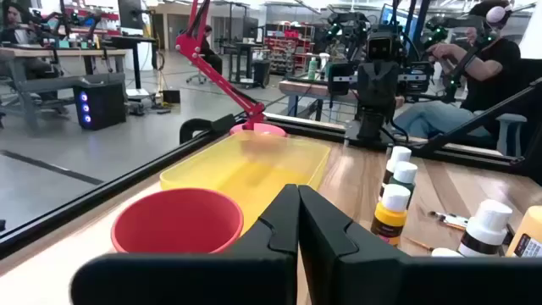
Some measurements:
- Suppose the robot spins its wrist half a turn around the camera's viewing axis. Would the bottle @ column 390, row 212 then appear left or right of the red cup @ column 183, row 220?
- left
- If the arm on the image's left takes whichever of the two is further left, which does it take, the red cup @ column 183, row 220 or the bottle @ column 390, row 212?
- the red cup
